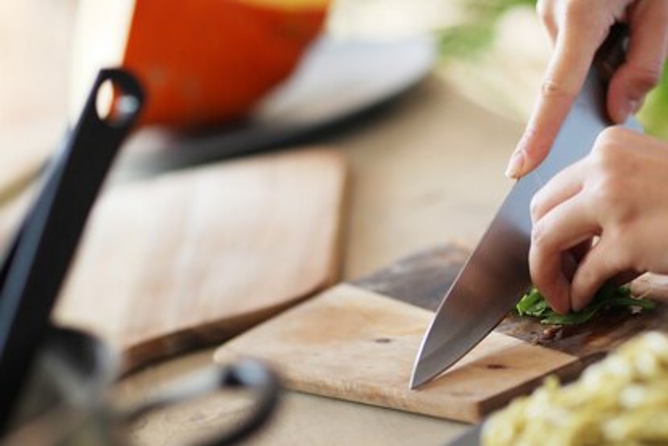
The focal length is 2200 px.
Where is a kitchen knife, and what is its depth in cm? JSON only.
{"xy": [512, 234], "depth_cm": 133.4}
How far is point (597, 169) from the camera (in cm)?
125.3
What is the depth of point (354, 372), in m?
1.29
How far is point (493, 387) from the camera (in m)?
1.23
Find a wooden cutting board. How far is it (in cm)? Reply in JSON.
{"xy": [494, 371], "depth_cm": 126.0}
